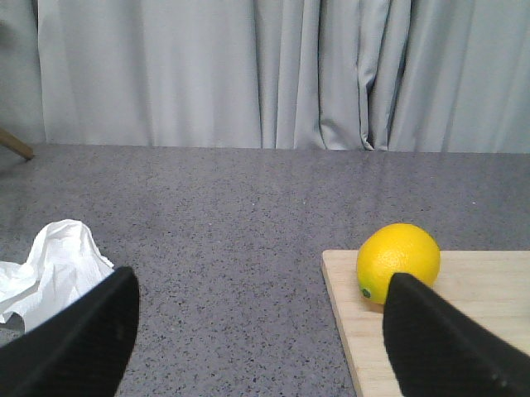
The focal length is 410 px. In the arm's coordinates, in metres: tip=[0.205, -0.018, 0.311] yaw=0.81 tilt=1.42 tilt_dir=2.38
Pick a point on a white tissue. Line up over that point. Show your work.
White tissue: pixel (65, 265)
Going straight down, the gripper lands: below the picture
Gap right in the picture ≈ -0.181 m
Gap up in the picture ≈ 0.224 m
Picture right, in the arm's axes = (cos(yaw), sin(yaw)) = (cos(0.81), sin(0.81)) = (0.689, 0.724)
Picture up, in the arm's axes = (-sin(yaw), cos(yaw)) = (-0.724, 0.689)
Move = gap right · picture right + gap up · picture up = -0.181 · (0.689, 0.724) + 0.224 · (-0.724, 0.689) = (-0.287, 0.023) m
Target = tip + move = (0.205, -0.018) + (-0.287, 0.023) = (-0.082, 0.005) m
Distance to move = √((-0.287)² + 0.023²) = 0.288 m
Lined up before moving (within 0.02 m)? 0.288 ≥ 0.02, so no
